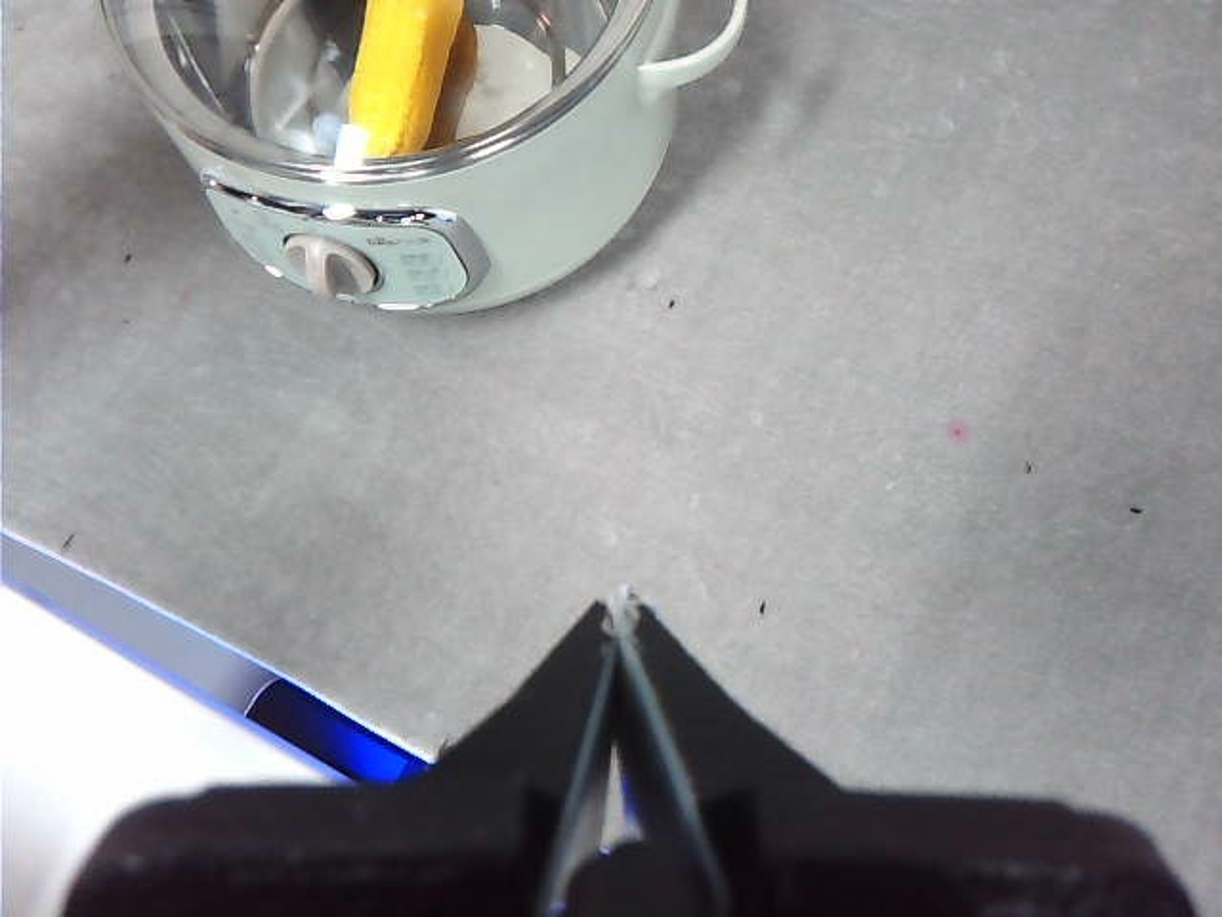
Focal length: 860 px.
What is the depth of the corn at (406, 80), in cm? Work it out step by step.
Physical size ≈ 4.0 cm
Opposite edges: (354, 69), (442, 88)
Size in pixels = √((442 - 354)² + (88 - 69)²) = 90 px
Depth = focal length × physical size / size in pixels = 860 × 4.0 / 90 = 38.2 cm
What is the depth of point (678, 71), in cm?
36.1
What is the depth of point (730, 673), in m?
0.407
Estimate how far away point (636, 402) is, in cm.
44.7
